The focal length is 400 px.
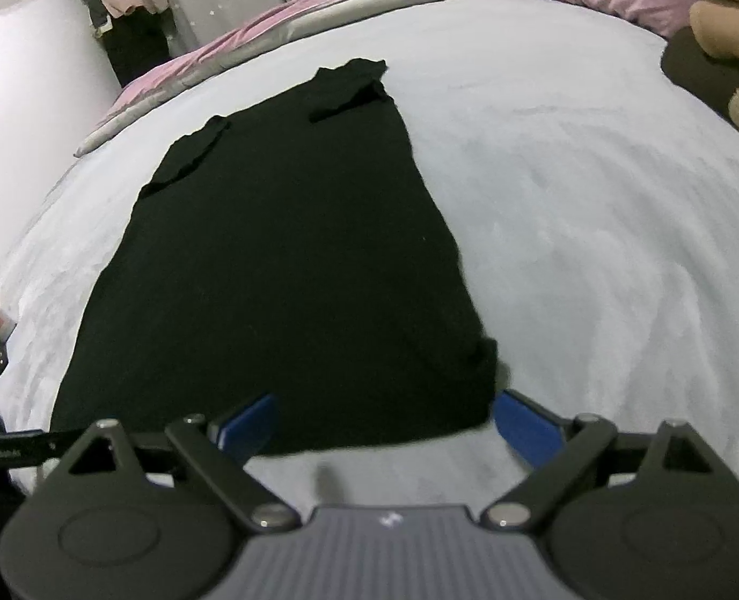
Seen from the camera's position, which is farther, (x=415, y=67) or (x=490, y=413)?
(x=415, y=67)

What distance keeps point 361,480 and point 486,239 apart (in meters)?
0.157

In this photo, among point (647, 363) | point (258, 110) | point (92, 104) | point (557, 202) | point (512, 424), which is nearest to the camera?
point (512, 424)

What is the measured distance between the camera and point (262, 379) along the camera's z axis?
0.221m

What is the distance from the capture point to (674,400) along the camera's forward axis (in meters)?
0.136

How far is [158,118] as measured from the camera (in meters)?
0.953

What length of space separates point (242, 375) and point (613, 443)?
203 millimetres

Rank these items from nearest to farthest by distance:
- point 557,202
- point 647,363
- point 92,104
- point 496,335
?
1. point 647,363
2. point 496,335
3. point 557,202
4. point 92,104

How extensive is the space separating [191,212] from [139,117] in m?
1.132

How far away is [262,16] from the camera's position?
98.5cm

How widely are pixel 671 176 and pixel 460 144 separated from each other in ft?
0.578

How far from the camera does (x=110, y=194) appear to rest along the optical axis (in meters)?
0.628

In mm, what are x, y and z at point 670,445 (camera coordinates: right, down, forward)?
(66, 32, 65)

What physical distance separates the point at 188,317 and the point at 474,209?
8.80 inches

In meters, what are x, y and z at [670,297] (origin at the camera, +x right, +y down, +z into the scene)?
(0.158, -0.001, 0.166)

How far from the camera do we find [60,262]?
0.511m

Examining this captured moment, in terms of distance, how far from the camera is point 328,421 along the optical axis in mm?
193

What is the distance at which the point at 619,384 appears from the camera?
0.502 feet

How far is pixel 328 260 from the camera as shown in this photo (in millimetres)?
267

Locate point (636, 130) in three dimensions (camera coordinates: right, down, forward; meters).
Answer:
(0.222, -0.144, 0.258)

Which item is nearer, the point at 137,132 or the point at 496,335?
the point at 496,335

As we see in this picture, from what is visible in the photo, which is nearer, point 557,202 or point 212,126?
point 557,202

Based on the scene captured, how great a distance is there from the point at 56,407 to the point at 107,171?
745 mm
